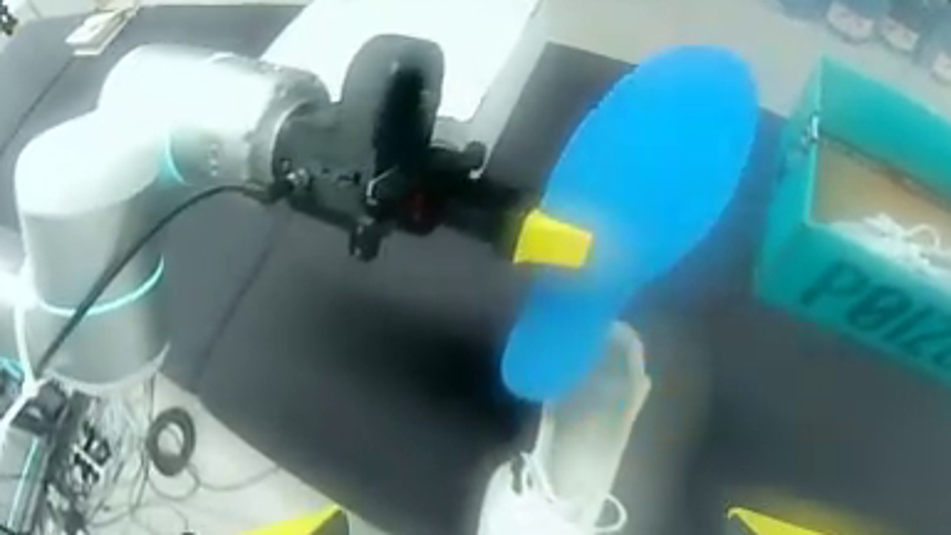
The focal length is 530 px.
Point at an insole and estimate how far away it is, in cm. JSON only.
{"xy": [622, 209], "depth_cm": 26.6}
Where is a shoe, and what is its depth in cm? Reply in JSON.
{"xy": [558, 484], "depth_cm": 43.5}
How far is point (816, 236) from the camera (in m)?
0.441
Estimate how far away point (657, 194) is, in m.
0.256
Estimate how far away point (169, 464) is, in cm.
124.4
